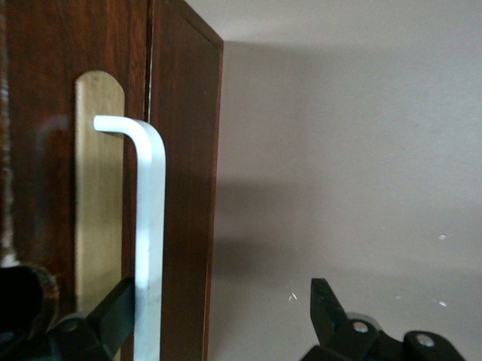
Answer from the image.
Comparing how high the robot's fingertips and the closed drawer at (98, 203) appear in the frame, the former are lower.
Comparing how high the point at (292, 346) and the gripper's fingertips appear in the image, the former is lower.
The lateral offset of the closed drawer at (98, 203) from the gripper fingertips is 6 cm left.
